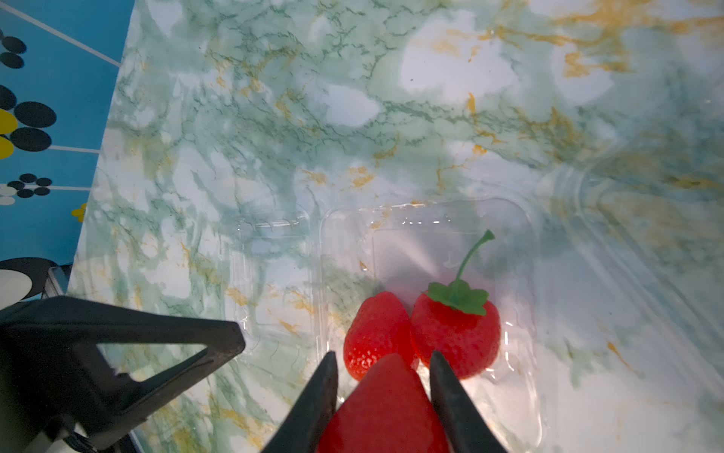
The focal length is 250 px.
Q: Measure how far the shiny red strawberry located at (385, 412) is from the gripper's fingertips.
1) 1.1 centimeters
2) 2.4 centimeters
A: 2
